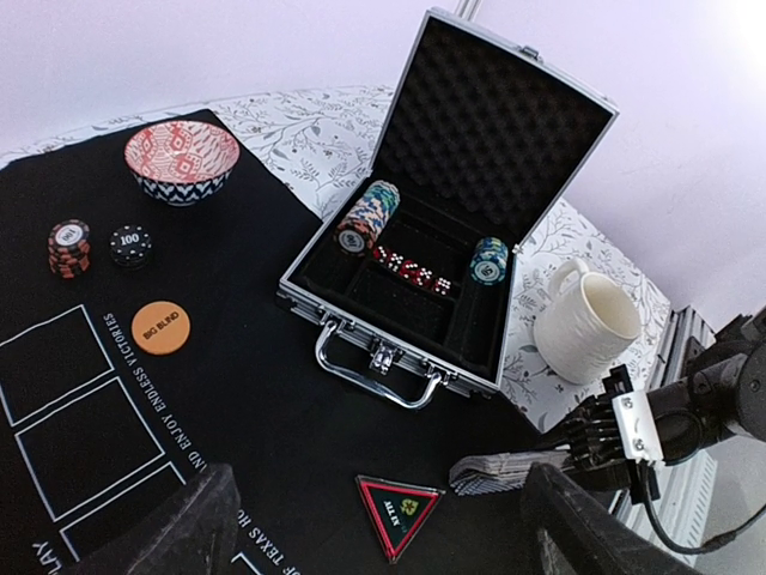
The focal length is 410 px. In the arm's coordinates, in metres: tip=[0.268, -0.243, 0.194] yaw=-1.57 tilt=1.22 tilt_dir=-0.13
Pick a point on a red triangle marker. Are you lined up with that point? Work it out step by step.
Red triangle marker: pixel (400, 508)
Going straight down, the gripper lands at: (285, 548)
Offset right in the picture ≈ 0.079 m
Offset up in the picture ≈ 0.036 m
Picture right, in the arm's axes = (cos(yaw), sin(yaw)) = (cos(-1.57), sin(-1.57)) = (0.001, -1.000)
Picture up, in the arm's axes = (-sin(yaw), cos(yaw)) = (1.000, 0.001)
Move = offset right · picture right + offset up · picture up = 0.079 · (0.001, -1.000) + 0.036 · (1.000, 0.001) = (0.036, -0.079) m
Goal = tip + move = (0.268, -0.243) + (0.036, -0.079) = (0.304, -0.322) m
Distance to move = √(0.036² + (-0.079)²) = 0.087 m
Lined up (within 0.02 m)? 0.087 ≥ 0.02, so no
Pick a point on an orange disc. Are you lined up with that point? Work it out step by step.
Orange disc: pixel (160, 328)
Going straight down, the gripper lands at: (285, 548)
Offset right in the picture ≈ -0.120 m
Offset up in the picture ≈ 0.145 m
Picture right, in the arm's axes = (cos(yaw), sin(yaw)) = (cos(-1.57), sin(-1.57)) = (0.001, -1.000)
Picture up, in the arm's axes = (-sin(yaw), cos(yaw)) = (1.000, 0.001)
Move = offset right · picture right + offset up · picture up = -0.120 · (0.001, -1.000) + 0.145 · (1.000, 0.001) = (0.145, 0.120) m
Goal = tip + move = (0.268, -0.243) + (0.145, 0.120) = (0.413, -0.123) m
Distance to move = √(0.145² + 0.120²) = 0.188 m
Lined up (within 0.02 m)? 0.188 ≥ 0.02, so no
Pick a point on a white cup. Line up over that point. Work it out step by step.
White cup: pixel (589, 324)
Going straight down, the gripper lands at: (285, 548)
Offset right in the picture ≈ 0.252 m
Offset up in the picture ≈ 0.191 m
Picture right, in the arm's axes = (cos(yaw), sin(yaw)) = (cos(-1.57), sin(-1.57)) = (0.001, -1.000)
Picture up, in the arm's axes = (-sin(yaw), cos(yaw)) = (1.000, 0.001)
Move = offset right · picture right + offset up · picture up = 0.252 · (0.001, -1.000) + 0.191 · (1.000, 0.001) = (0.191, -0.252) m
Goal = tip + move = (0.268, -0.243) + (0.191, -0.252) = (0.459, -0.495) m
Distance to move = √(0.191² + (-0.252)²) = 0.316 m
Lined up before the move (within 0.02 m)? 0.316 ≥ 0.02, so no
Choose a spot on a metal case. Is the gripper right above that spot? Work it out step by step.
Metal case: pixel (448, 35)
Going straight down, the gripper lands at: (285, 548)
Offset right in the picture ≈ 0.053 m
Offset up in the picture ≈ 0.370 m
Picture right, in the arm's axes = (cos(yaw), sin(yaw)) = (cos(-1.57), sin(-1.57)) = (0.001, -1.000)
Picture up, in the arm's axes = (-sin(yaw), cos(yaw)) = (1.000, 0.001)
Move = offset right · picture right + offset up · picture up = 0.053 · (0.001, -1.000) + 0.370 · (1.000, 0.001) = (0.370, -0.053) m
Goal = tip + move = (0.268, -0.243) + (0.370, -0.053) = (0.638, -0.296) m
Distance to move = √(0.370² + (-0.053)²) = 0.374 m
Lined up (within 0.02 m)? 0.374 ≥ 0.02, so no
